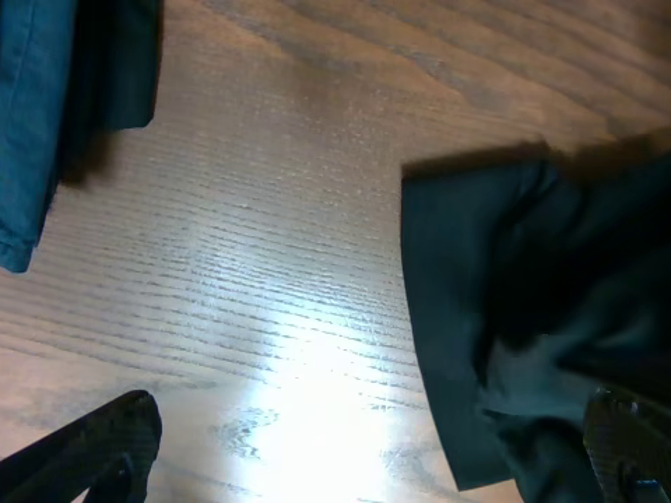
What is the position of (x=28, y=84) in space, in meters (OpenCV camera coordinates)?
(-0.104, -0.057, 0.162)

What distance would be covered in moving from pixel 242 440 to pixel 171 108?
195 millimetres

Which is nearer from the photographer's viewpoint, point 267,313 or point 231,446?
point 267,313

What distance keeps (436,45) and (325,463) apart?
0.25 m

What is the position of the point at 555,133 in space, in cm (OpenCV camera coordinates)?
(11.8, -6.3, 23.4)

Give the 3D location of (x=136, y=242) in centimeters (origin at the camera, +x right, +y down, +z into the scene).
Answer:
(-10.3, -0.5, 24.6)

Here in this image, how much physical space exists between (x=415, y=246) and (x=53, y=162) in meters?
0.17

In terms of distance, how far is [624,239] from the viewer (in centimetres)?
22.3

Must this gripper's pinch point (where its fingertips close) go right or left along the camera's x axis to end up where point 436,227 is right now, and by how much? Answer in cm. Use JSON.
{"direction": "right", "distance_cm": 4.8}

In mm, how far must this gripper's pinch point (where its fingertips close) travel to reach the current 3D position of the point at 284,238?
161

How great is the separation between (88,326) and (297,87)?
0.17 m

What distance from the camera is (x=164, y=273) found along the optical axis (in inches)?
9.88

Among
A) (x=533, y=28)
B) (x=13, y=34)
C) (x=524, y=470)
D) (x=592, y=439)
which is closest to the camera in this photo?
(x=592, y=439)

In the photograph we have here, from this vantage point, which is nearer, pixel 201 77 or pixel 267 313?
pixel 201 77

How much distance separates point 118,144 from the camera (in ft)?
0.76

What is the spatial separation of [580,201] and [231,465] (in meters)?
0.26

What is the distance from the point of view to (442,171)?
238 millimetres

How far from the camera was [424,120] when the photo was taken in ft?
0.76

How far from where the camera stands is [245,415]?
0.28 meters

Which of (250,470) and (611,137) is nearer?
(611,137)

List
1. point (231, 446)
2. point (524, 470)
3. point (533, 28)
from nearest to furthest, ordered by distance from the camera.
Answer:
point (533, 28) → point (524, 470) → point (231, 446)

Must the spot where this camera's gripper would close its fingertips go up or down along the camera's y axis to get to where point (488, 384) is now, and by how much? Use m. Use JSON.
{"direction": "down", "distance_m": 0.041}

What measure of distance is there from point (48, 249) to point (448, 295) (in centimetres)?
21.4

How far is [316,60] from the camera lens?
22.2 cm

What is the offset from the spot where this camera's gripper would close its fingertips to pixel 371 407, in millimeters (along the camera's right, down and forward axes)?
(15, 62, 183)

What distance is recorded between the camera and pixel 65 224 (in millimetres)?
243

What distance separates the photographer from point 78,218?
242 mm
